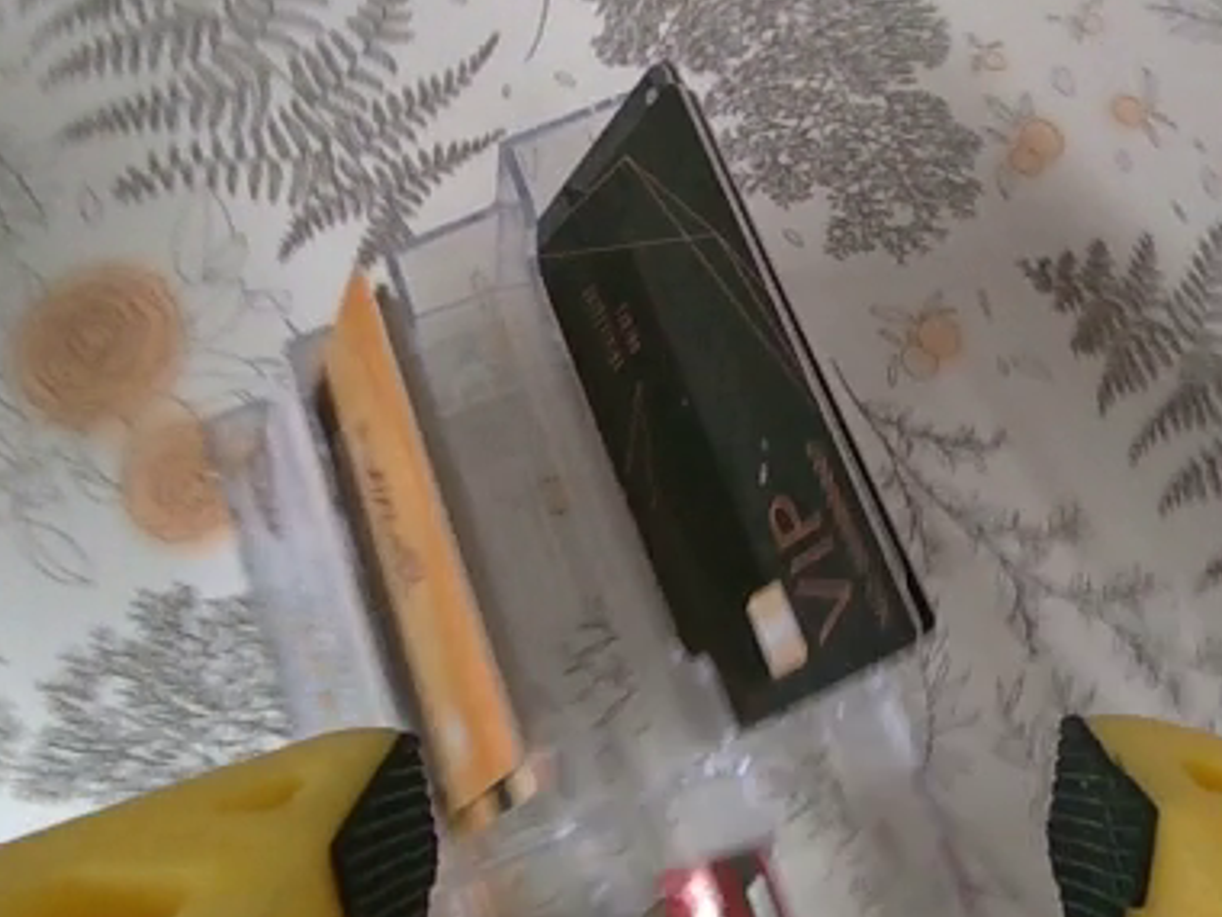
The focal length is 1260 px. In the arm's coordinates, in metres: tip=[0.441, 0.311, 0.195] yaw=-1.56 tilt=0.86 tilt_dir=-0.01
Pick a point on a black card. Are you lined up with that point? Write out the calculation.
Black card: at (715, 416)
Going straight down, the gripper lands at: (716, 831)
Offset right in the image: about 0.000 m
Offset up in the image: about 0.052 m
Image right, in the arm's axes = (cos(yaw), sin(yaw)) = (cos(-1.56), sin(-1.56)) = (0.011, -1.000)
Image up, in the arm's axes = (-sin(yaw), cos(yaw)) = (1.000, 0.011)
Move = offset right * image right + offset up * image up = 0.000 * (0.011, -1.000) + 0.052 * (1.000, 0.011) = (0.052, 0.001) m
Goal = tip + move = (0.441, 0.311) + (0.052, 0.001) = (0.493, 0.312) m
Distance to move = sqrt(0.052^2 + 0.001^2) = 0.052 m
Lined up (within 0.02 m)? 0.052 >= 0.02, so no
